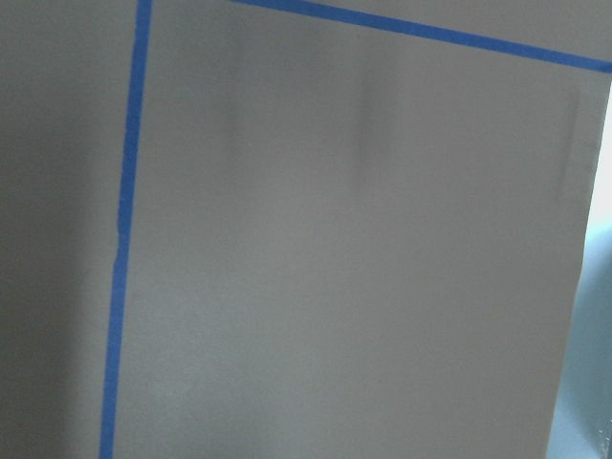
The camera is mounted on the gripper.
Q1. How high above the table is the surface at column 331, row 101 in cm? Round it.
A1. 0 cm

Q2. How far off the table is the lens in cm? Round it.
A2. 34 cm

